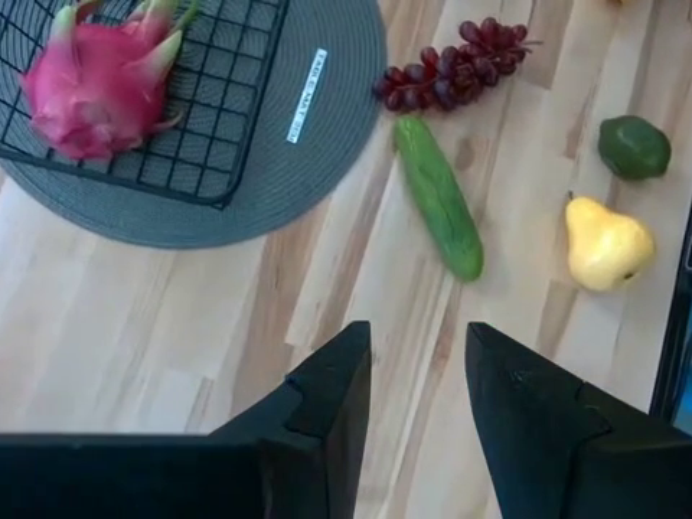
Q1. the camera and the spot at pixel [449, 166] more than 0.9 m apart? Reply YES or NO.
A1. NO

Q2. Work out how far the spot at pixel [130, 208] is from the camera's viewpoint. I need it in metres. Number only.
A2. 0.419

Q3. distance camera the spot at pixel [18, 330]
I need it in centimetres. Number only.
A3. 40.3

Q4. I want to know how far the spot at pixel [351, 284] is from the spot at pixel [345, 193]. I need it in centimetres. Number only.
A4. 8.4

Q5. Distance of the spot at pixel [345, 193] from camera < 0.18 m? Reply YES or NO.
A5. NO

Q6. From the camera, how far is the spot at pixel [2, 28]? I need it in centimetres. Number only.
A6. 42.9

